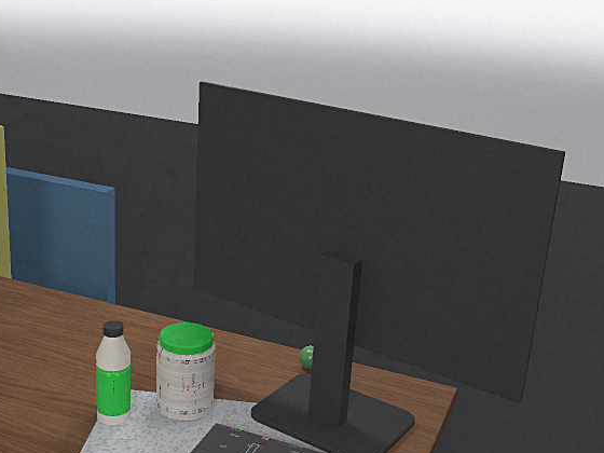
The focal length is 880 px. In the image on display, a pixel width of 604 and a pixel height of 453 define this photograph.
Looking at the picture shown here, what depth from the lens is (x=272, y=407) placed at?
1.389 meters

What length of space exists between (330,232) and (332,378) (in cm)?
22.1

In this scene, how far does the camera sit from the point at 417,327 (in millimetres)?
1257

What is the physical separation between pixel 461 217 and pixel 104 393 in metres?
0.585

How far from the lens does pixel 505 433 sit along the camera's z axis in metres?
2.772

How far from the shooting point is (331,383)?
1.333 metres

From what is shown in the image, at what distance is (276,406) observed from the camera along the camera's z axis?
1393 mm

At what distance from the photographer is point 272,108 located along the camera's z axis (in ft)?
4.247

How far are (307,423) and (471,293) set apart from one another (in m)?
0.342

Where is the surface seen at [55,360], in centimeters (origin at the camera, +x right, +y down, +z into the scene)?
(-42.2, 23.0, 149.4)

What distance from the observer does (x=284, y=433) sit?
4.386ft

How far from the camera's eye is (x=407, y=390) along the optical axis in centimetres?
148.9

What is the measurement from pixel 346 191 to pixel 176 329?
344 mm

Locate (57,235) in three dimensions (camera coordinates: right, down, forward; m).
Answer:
(-0.805, 0.030, 2.872)

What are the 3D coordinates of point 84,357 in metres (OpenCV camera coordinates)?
(-0.376, 0.227, 1.512)

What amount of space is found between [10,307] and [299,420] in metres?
0.651

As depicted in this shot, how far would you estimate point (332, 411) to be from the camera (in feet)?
4.415
